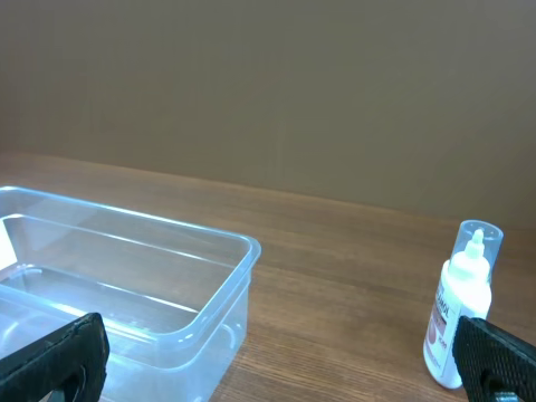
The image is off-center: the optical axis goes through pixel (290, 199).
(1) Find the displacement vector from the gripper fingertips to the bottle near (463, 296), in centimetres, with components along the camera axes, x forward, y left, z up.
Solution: [17.1, -12.8, -3.7]
